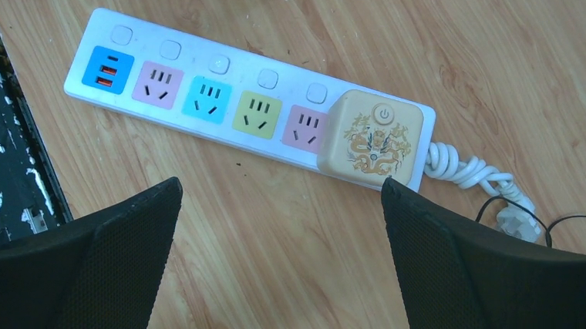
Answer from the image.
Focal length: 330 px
Operator: Which way should the camera pan to bring the white power strip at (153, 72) to the middle of the frame: left or right?
Robot: left
Operator: Which direction, right or left, must x grow across the image so that the white power strip gets a smaller x than the beige cube plug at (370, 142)?
Robot: right
